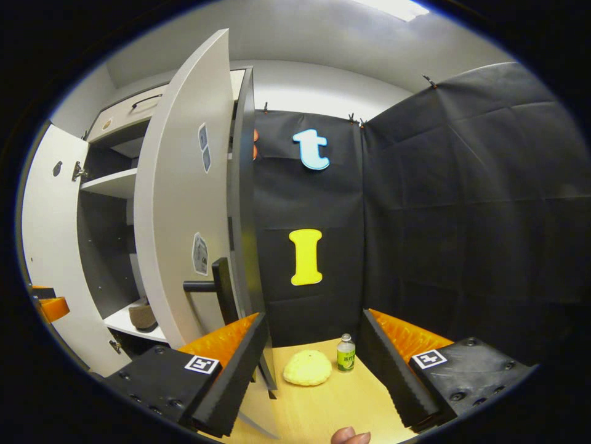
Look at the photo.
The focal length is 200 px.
<question>distance camera the spot at x=295, y=164</question>
<answer>106 cm.</answer>
<question>Is the spot at x=432, y=253 farther from the camera than the spot at x=341, y=330, or is it the other way around?</question>
<answer>The spot at x=341, y=330.</answer>
<question>Give me the range from the camera to the spot at x=282, y=293.</question>
<answer>99 cm.</answer>
<question>Depth estimate for the spot at x=409, y=189, please.</question>
<answer>78 cm.</answer>
